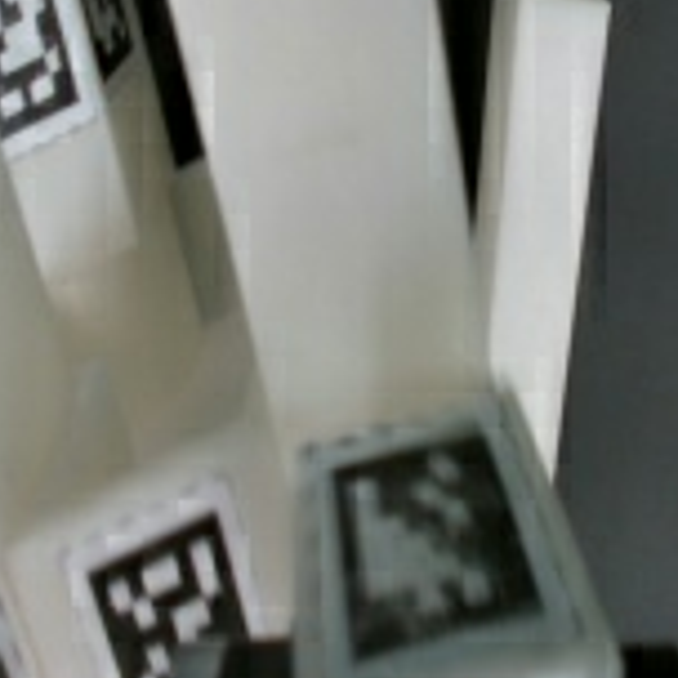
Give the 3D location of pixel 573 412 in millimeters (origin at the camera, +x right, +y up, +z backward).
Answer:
(71, -13, -210)

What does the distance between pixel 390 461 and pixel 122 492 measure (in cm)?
4.3

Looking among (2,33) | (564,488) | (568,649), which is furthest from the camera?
(564,488)

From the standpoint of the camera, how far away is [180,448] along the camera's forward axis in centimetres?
10.3

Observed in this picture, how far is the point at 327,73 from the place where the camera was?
0.086 m

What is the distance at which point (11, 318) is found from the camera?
0.366 ft

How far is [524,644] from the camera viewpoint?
63 mm

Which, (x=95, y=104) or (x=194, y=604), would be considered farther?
(x=95, y=104)

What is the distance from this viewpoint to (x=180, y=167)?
0.617ft

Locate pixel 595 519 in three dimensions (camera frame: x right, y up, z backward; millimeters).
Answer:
(81, -32, -219)

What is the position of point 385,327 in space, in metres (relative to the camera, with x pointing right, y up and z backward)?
(0.006, 0.001, -0.094)

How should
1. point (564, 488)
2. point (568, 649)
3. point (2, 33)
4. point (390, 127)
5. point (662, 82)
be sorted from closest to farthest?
1. point (568, 649)
2. point (390, 127)
3. point (2, 33)
4. point (662, 82)
5. point (564, 488)

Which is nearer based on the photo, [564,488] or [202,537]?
[202,537]

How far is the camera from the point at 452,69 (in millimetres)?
186

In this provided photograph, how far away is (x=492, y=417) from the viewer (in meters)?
0.089

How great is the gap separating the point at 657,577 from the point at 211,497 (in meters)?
0.175

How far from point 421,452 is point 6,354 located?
65 millimetres

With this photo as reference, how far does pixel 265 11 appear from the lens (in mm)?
85

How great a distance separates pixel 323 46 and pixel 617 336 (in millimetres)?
147

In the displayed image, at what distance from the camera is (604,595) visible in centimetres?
22.5

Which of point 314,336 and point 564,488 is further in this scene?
point 564,488

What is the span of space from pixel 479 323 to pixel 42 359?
70mm
